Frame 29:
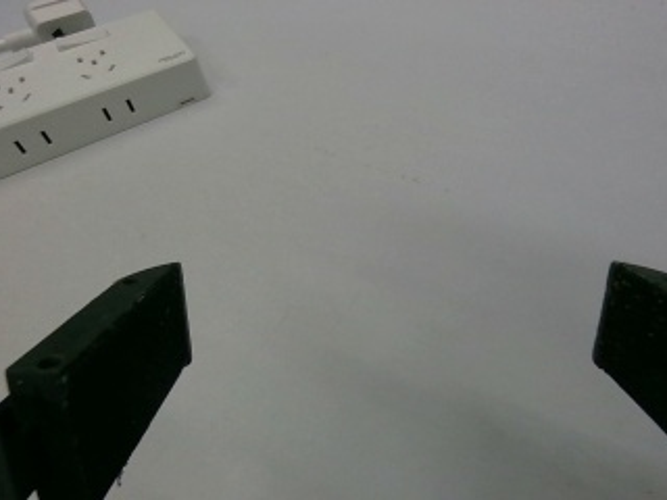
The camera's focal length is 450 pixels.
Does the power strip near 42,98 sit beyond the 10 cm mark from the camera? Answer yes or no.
yes

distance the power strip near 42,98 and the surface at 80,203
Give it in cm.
6.4 cm

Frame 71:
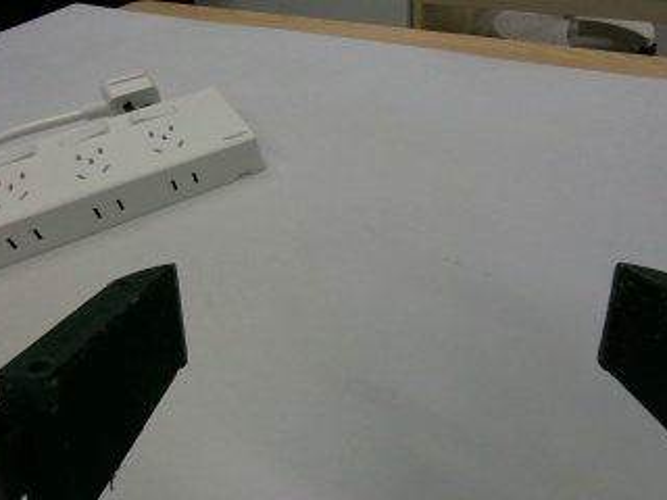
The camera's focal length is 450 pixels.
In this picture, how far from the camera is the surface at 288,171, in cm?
28.4 cm

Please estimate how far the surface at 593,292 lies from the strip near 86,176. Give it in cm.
26.8 cm

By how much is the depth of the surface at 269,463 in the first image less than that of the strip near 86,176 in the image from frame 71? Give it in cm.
12.9 cm

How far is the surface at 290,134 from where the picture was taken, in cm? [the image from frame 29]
23.0 cm

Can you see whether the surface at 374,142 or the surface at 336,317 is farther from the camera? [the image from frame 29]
the surface at 374,142

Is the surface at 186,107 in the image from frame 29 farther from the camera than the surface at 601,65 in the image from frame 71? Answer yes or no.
no

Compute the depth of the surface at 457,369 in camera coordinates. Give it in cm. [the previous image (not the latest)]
14.0 cm

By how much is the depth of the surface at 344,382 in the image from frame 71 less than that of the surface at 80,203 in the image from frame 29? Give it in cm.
3.6 cm

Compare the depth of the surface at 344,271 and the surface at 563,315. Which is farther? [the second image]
the surface at 344,271

